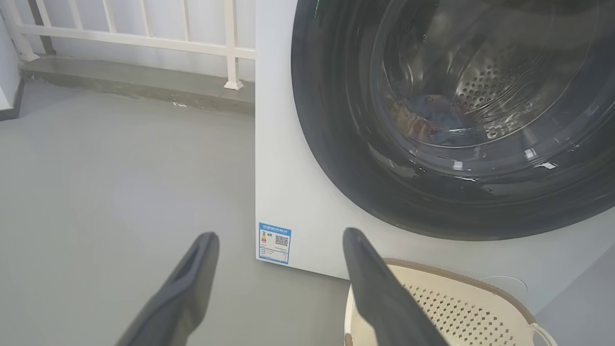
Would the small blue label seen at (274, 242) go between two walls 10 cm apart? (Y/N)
Y
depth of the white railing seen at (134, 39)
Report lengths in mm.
1232 mm
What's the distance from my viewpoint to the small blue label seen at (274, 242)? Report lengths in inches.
24 in
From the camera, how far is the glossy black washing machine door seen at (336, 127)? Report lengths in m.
0.40 m
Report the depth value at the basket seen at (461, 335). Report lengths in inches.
22 in
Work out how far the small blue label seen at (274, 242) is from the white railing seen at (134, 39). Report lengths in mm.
1216 mm
